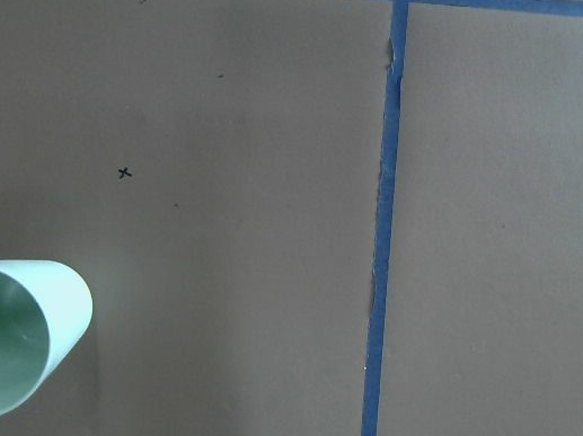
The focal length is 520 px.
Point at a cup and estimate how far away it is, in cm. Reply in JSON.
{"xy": [24, 312], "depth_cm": 32.4}
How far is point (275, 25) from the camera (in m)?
0.325
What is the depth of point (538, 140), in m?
0.339
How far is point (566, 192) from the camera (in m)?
0.343
